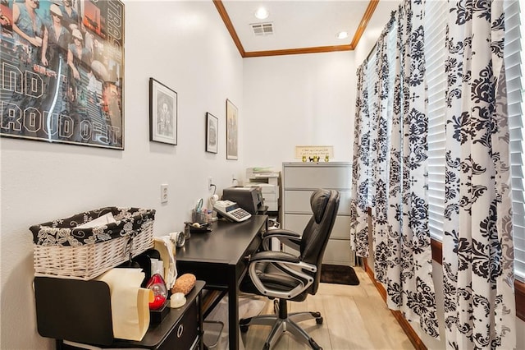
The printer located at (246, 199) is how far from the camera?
2.05 m.
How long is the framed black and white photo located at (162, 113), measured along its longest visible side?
Approximately 0.30 m.
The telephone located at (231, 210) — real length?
close to 0.25 m
